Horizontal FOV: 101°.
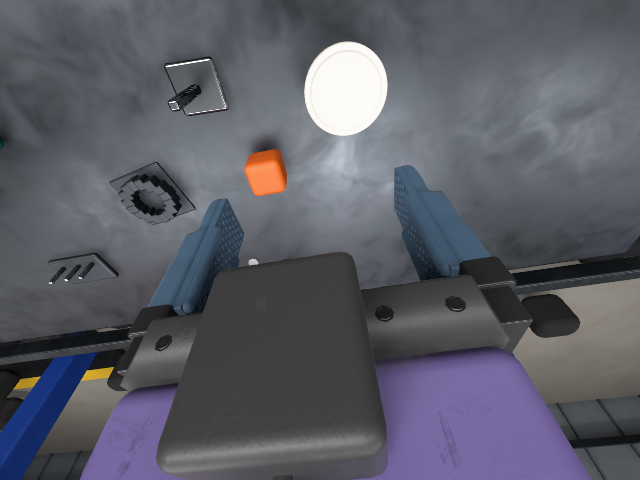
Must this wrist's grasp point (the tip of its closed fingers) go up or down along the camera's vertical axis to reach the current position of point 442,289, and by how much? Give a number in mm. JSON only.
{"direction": "down", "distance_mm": 35}

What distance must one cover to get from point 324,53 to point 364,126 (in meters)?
0.076

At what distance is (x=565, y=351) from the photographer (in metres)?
2.722

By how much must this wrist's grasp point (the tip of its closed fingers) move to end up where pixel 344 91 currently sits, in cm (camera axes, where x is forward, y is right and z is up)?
(9.8, 2.8, 12.2)

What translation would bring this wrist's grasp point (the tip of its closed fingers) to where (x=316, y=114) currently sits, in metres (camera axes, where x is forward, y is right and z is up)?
(0.110, 0.001, 0.105)

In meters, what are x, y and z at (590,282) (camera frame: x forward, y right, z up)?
(0.494, 0.507, -0.080)

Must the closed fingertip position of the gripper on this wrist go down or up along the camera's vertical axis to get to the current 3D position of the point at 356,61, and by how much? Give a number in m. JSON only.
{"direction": "up", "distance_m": 0.140}

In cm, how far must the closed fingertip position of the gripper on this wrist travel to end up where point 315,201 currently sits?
23.9

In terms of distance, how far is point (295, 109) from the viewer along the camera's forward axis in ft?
1.012

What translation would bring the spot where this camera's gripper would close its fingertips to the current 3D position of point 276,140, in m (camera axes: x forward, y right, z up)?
(0.174, -0.051, 0.103)

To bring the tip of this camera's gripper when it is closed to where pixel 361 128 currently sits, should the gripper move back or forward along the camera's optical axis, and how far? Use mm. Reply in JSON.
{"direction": "forward", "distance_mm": 120}

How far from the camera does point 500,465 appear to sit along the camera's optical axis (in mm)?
43

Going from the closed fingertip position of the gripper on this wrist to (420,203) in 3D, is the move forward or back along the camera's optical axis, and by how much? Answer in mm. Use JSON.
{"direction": "back", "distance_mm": 41}

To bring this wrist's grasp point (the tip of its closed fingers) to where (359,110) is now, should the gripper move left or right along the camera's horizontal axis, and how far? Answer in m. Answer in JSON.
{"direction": "right", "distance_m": 0.044}

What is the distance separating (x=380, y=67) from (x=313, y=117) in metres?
0.075

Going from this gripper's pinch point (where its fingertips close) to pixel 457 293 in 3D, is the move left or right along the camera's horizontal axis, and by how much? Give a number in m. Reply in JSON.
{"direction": "right", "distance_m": 0.040}

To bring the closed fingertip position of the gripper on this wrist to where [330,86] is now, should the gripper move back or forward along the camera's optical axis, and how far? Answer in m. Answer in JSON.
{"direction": "forward", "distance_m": 0.095}

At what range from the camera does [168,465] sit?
0.034 meters

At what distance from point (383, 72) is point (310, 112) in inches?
3.01

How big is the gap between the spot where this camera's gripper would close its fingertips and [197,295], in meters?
0.082
